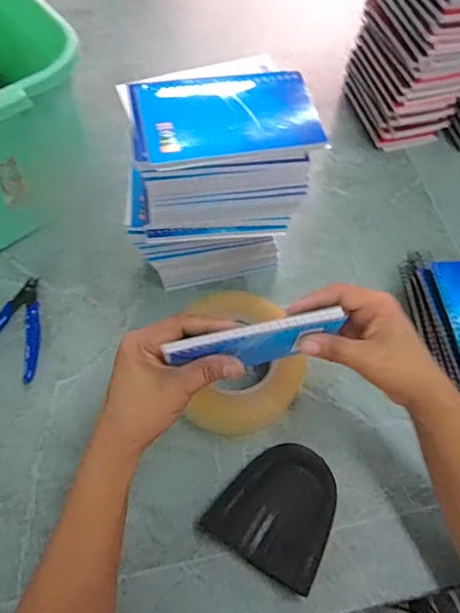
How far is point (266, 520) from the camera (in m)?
0.415
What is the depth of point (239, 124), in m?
0.355
